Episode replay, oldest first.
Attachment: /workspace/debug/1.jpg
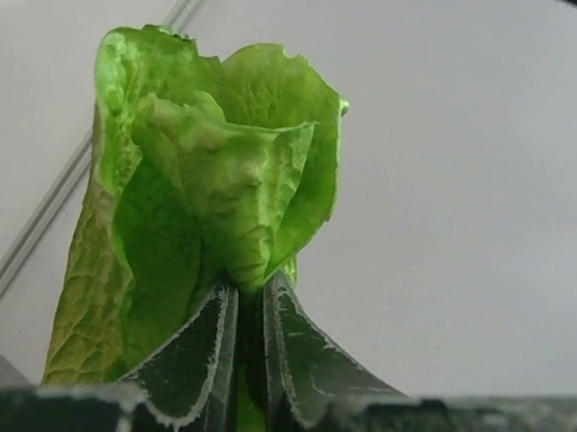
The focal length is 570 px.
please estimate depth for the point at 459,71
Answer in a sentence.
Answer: The point at 459,71 lies at roughly 85.0 cm from the camera.
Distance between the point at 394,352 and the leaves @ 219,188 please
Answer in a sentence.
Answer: The 3D distance between the point at 394,352 and the leaves @ 219,188 comes to 73.1 cm.
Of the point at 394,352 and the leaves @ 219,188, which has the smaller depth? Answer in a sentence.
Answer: Of the leaves @ 219,188 and the point at 394,352, the one nearer the lens is the leaves @ 219,188.
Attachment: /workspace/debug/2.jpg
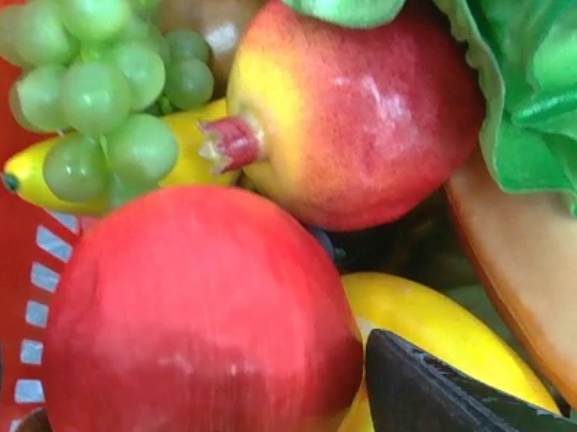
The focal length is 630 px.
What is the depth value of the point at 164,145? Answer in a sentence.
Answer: From the viewpoint of this photo, the point at 164,145 is 16.3 cm away.
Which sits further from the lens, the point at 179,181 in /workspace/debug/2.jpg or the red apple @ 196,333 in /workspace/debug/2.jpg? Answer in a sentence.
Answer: Of the red apple @ 196,333 in /workspace/debug/2.jpg and the point at 179,181 in /workspace/debug/2.jpg, the one with the larger depth is the point at 179,181 in /workspace/debug/2.jpg.
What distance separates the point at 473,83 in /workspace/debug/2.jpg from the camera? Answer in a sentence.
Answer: The camera sees the point at 473,83 in /workspace/debug/2.jpg at a depth of 17.2 cm.
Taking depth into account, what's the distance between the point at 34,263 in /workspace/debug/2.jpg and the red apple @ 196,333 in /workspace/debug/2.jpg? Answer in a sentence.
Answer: distance from the point at 34,263 in /workspace/debug/2.jpg to the red apple @ 196,333 in /workspace/debug/2.jpg is roughly 11.7 cm
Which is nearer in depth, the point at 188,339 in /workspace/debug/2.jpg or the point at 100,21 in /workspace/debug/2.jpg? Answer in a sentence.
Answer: Looking at the point at 188,339 in /workspace/debug/2.jpg and the point at 100,21 in /workspace/debug/2.jpg, what sits nearer the lens is the point at 188,339 in /workspace/debug/2.jpg.
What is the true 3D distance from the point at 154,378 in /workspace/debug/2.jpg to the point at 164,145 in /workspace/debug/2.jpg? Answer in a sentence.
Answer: In the real scene, the point at 154,378 in /workspace/debug/2.jpg and the point at 164,145 in /workspace/debug/2.jpg are separated by 6.4 cm, point to point.
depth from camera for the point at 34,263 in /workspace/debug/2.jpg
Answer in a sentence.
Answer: The point at 34,263 in /workspace/debug/2.jpg is at a depth of 21.9 cm.
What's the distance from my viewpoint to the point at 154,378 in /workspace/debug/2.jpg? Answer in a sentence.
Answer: The point at 154,378 in /workspace/debug/2.jpg lies at roughly 12.6 cm from the camera.
